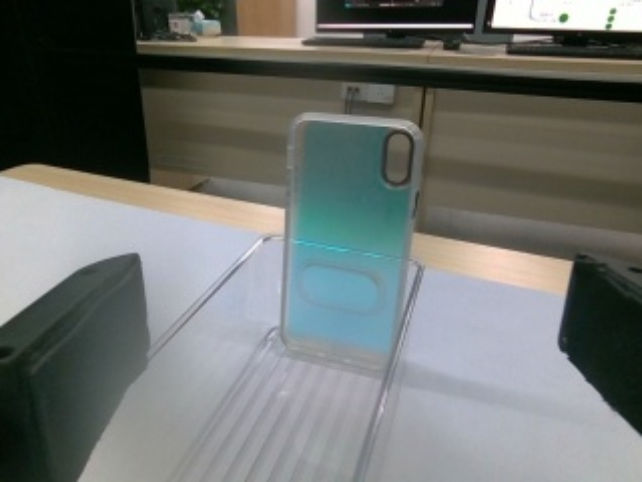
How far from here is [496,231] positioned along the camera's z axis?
1.788 metres

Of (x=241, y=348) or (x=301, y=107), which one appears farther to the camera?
(x=301, y=107)

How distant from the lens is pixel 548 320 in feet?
1.018

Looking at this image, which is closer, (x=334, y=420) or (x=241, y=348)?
(x=334, y=420)

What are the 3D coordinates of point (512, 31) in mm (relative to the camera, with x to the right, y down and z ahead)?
(643, -706, 1465)

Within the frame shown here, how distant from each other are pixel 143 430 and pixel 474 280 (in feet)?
0.856

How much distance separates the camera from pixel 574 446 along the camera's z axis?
223 mm

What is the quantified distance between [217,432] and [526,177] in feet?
4.528

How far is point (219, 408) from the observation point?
0.242m

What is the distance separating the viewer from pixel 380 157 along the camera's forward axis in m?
0.231

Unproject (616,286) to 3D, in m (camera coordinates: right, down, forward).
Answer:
(0.054, 0.008, 0.080)

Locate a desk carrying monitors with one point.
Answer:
(474, 61)

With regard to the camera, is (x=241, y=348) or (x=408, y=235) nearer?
(x=408, y=235)

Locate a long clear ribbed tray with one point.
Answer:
(291, 422)

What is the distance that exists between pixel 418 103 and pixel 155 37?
1.137 metres

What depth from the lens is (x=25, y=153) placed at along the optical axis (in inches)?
43.60

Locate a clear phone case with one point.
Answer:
(348, 235)

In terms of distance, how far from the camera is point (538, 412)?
242 mm

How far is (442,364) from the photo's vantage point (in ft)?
0.896

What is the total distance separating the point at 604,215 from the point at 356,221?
1.409 meters
